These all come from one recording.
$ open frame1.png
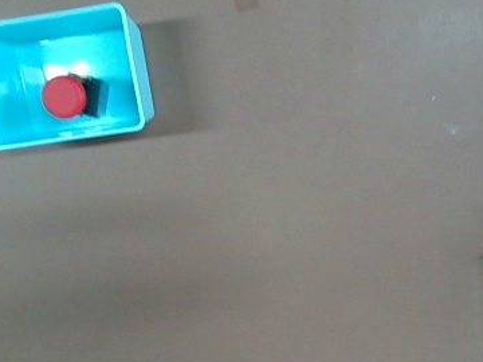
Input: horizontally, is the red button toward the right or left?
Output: left
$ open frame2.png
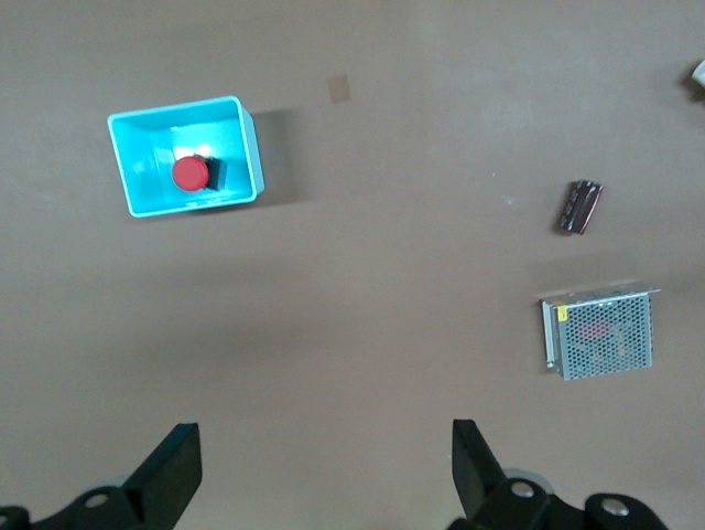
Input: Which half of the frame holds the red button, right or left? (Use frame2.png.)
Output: left
